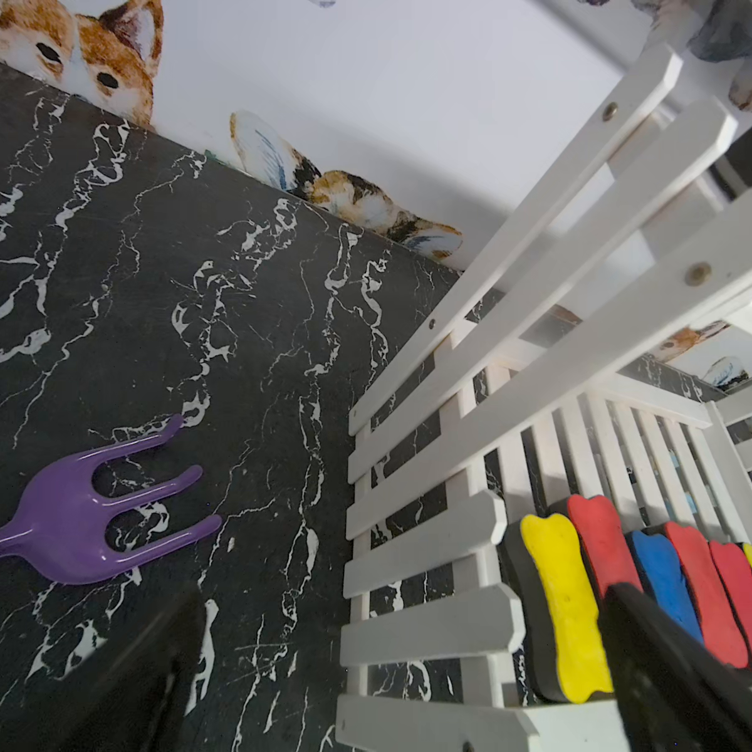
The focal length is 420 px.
**Question:** Give the along-axis distance from the fingertip plane to the purple hand rake located at x=103, y=514. No need to be exact.
**Answer:** 120 mm.

**Question:** Sideways move to line up with the purple hand rake located at x=103, y=514, please. No need to be exact.
**Answer:** Left 176 mm.

